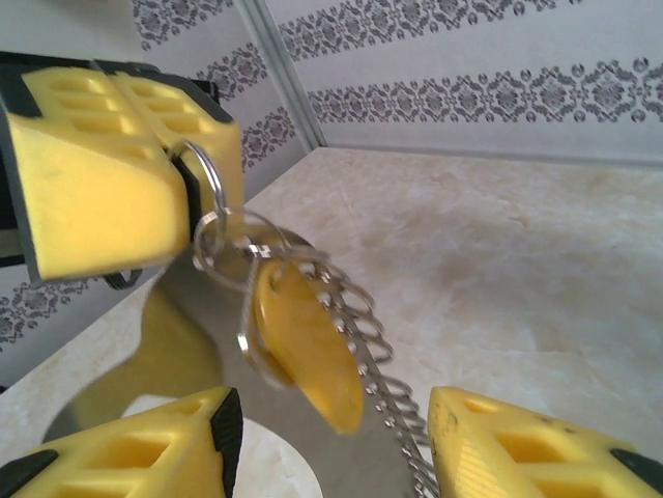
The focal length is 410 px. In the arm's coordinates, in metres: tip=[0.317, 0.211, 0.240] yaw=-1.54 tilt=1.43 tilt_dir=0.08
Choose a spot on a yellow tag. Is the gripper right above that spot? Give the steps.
Yellow tag: pixel (297, 331)
Spot straight below the gripper: (348, 428)
Error right in the image ≈ -0.003 m
Error up in the image ≈ 0.011 m
Image right, in the arm's axes = (cos(yaw), sin(yaw)) = (cos(-1.54), sin(-1.54)) = (0.031, -1.000)
Image up, in the arm's axes = (-sin(yaw), cos(yaw)) = (1.000, 0.031)
Move = error right × image right + error up × image up = -0.003 × (0.031, -1.000) + 0.011 × (1.000, 0.031) = (0.011, 0.003) m
Goal = tip + move = (0.317, 0.211) + (0.011, 0.003) = (0.328, 0.214) m
Length of the move = √(0.011² + 0.003²) = 0.011 m
Lined up (within 0.02 m)? 0.011 < 0.02, so yes
